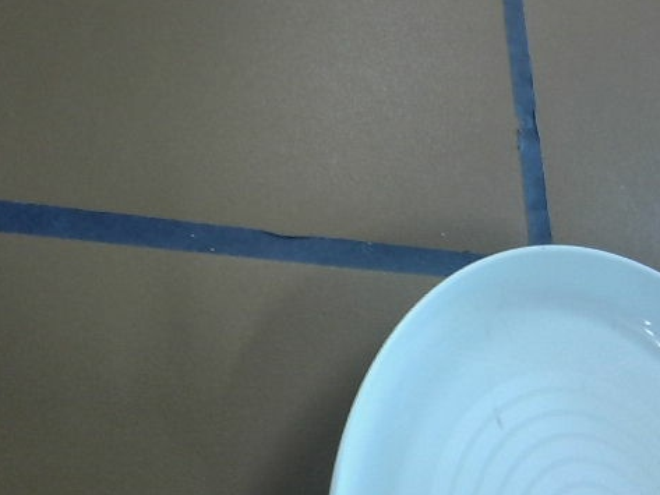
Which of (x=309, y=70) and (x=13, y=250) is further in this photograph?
(x=309, y=70)

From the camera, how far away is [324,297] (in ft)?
0.681

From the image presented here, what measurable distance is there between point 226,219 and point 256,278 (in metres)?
0.021

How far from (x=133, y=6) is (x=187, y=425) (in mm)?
138

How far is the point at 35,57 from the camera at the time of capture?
0.196m

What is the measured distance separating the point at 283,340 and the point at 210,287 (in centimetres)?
2.8

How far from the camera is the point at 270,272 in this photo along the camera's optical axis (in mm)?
203

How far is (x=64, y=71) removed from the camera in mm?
198

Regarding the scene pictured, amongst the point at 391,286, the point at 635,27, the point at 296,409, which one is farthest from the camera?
the point at 635,27

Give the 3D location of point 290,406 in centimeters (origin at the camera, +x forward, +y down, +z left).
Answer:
(19.5, 4.7, 1.2)

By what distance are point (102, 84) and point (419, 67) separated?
0.116 meters

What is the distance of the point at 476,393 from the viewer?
0.678ft

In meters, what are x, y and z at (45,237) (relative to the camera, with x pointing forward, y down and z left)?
(0.183, -0.003, 0.082)

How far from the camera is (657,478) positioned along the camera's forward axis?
0.747 ft

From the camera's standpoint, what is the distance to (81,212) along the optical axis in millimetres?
188

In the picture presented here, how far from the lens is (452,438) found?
201mm

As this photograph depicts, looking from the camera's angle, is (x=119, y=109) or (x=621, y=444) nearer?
(x=119, y=109)

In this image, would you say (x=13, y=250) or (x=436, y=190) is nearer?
(x=13, y=250)

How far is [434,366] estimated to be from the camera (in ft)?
0.652

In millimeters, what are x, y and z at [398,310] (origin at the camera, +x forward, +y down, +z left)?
(216, 20, -22)

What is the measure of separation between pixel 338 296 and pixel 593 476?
10.1 cm

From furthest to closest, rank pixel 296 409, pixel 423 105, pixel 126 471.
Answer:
pixel 423 105 → pixel 296 409 → pixel 126 471

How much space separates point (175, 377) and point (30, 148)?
0.266ft
